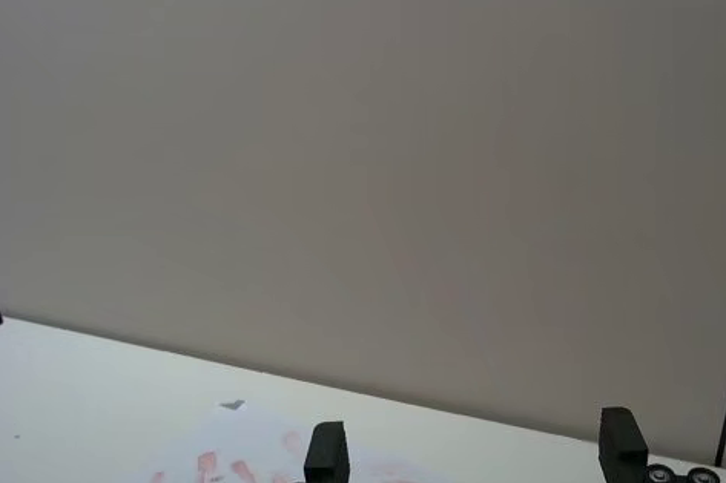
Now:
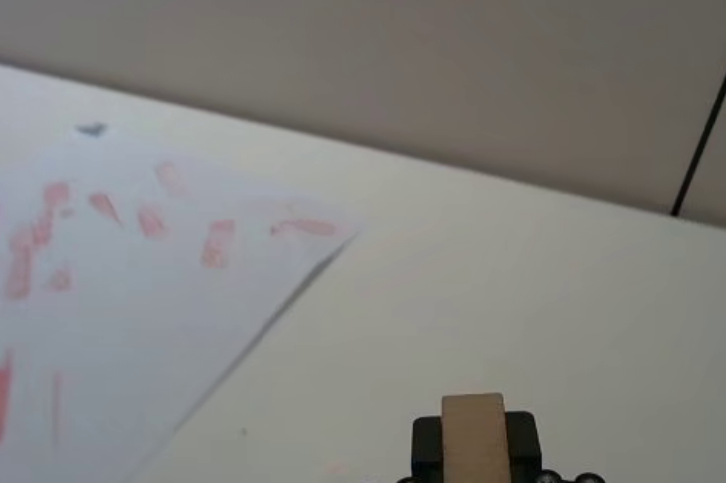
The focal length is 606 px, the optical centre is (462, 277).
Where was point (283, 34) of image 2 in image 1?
[383, 325]
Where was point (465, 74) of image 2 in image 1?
[528, 352]
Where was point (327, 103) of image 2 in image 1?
[415, 376]
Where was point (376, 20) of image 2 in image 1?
[456, 315]
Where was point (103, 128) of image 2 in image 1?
[241, 403]
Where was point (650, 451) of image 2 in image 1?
out of view
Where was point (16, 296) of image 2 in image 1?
out of view
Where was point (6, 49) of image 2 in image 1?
[167, 338]
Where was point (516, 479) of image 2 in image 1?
on the gripper
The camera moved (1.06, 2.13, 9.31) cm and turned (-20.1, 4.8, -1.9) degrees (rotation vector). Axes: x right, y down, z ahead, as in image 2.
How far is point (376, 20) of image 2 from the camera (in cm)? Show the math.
In image 1: (456, 315)
Lens distortion: small
Without the rotation = (456, 315) rotated by (20.1, -4.8, 1.9) degrees = (406, 96)
Disparity in y = 96 - 20 = 76 px
Pixels from centre = 96 - 277 = -181 px
Depth = (focal length * move down - pixels from centre * move ahead) / disparity = (606 * 2.13 - (-181) * 9.31) / 76 = (1290.78 - (-1685.11)) / 76 = 2975.89 / 76 = 39.2 cm
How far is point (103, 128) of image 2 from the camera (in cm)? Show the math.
In image 1: (241, 403)
Lens distortion: small
Without the rotation = (241, 403) rotated by (20.1, -4.8, 1.9) degrees = (183, 180)
Disparity in x = 183 - 103 = 80 px
Pixels from centre = 183 - 462 = -279 px
Depth = (focal length * move right - pixels from centre * move ahead) / disparity = (606 * 1.06 - (-279) * 9.31) / 80 = (642.36 - (-2597.49)) / 80 = 3239.85 / 80 = 40.5 cm
